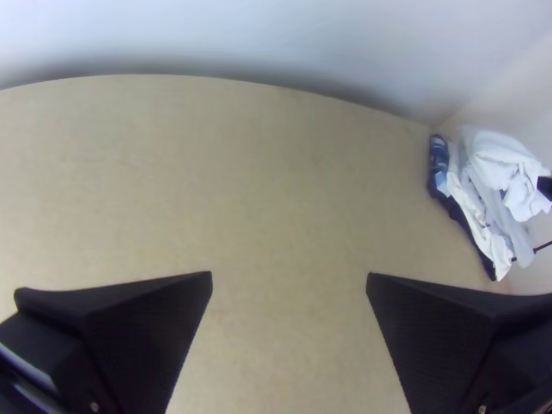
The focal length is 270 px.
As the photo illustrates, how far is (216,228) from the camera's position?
10.05 inches

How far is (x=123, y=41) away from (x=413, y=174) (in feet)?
2.049

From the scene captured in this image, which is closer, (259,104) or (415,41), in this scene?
(259,104)

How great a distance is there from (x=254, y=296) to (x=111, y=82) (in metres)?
0.321

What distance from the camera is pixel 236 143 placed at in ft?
1.023

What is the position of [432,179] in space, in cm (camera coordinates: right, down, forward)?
(31.2, -5.8, 46.1)

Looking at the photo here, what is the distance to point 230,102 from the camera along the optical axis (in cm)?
33.9

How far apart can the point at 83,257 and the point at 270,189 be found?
0.211 meters

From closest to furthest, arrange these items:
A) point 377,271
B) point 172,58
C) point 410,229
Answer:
point 377,271 < point 410,229 < point 172,58

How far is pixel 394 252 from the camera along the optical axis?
0.346 meters

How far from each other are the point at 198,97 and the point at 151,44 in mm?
240

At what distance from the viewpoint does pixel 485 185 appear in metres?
0.400

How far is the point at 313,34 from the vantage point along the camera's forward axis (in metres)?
0.477

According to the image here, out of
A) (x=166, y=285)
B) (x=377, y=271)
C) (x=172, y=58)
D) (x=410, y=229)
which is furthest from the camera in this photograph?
(x=172, y=58)

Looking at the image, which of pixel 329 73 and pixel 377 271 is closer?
pixel 377 271

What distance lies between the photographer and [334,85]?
650mm

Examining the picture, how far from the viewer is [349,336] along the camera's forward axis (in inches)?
10.25

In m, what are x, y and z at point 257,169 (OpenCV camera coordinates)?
(-0.022, -0.044, 0.308)

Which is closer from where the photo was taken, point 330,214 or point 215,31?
point 330,214

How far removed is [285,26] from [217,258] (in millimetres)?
469

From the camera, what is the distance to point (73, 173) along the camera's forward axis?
0.211m

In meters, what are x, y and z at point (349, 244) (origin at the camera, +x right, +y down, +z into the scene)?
(0.090, 0.047, 0.317)

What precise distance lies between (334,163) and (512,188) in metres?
0.389
